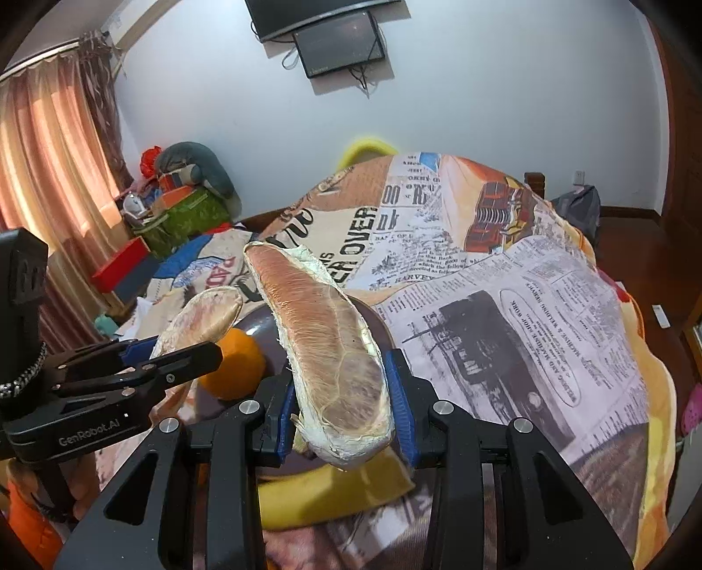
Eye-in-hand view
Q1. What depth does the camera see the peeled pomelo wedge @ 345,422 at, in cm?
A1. 8.5 cm.

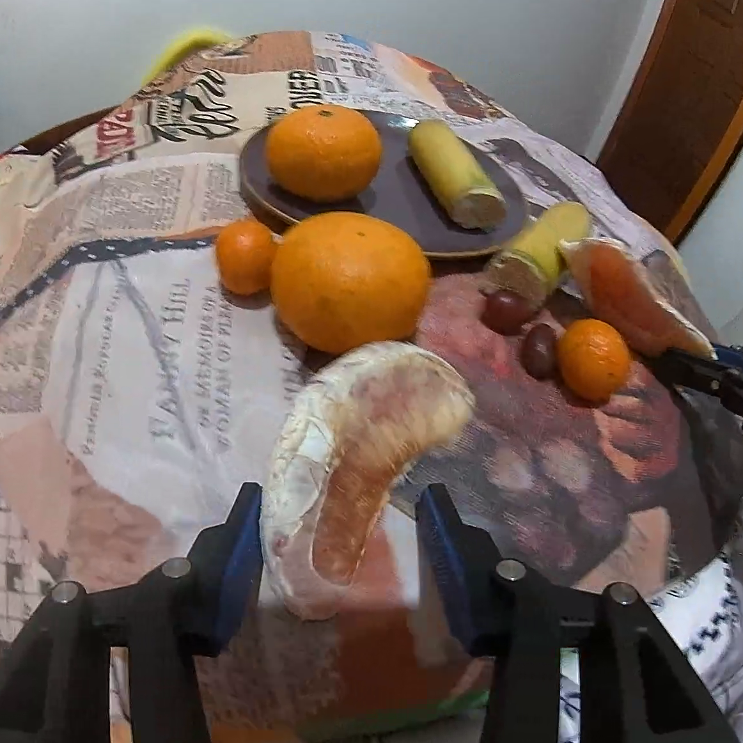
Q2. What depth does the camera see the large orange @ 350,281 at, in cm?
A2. 12.7 cm.

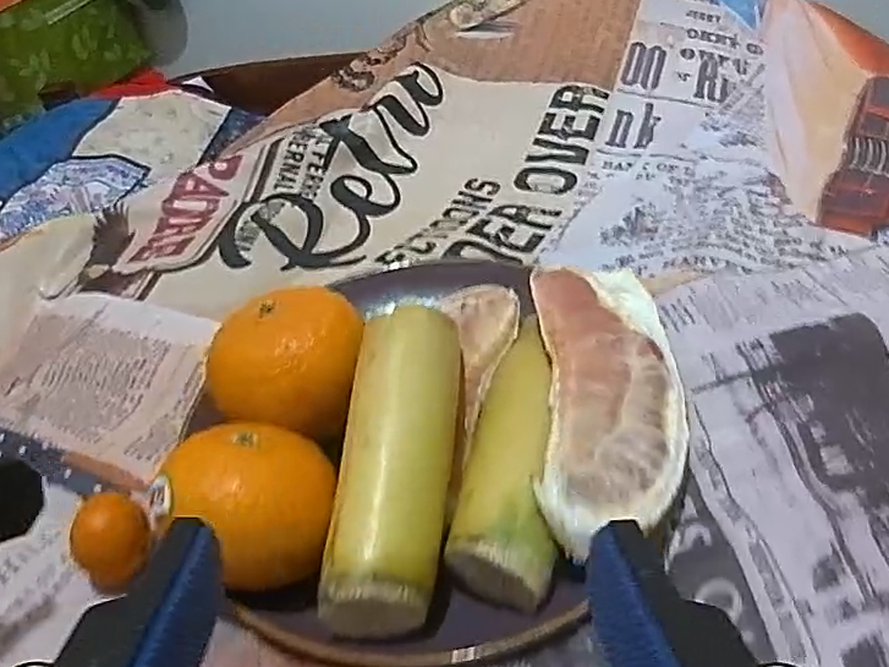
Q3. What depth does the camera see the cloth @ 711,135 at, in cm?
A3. 48.3 cm.

